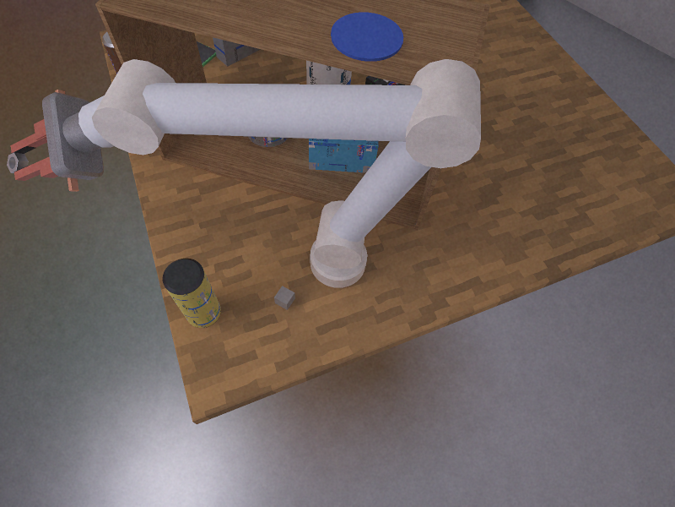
please estimate depth for the coaster seen at (367,36)
(in metres) 0.57 metres
How far into the scene is the surface at (383,449), counting from the camera, in metres? 1.38 metres
Compute the depth of the cube seen at (284,297) in camera coordinates. (in metres) 0.69 metres
How far into the scene is the nut seen at (16,161), counting from the camera, in metres? 0.62 metres
How far away from the viewer does the can seen at (191,292) sit, in metres? 0.57 metres
Which is closest to the camera between the surface at (220,197) and the surface at (183,307)? the surface at (183,307)
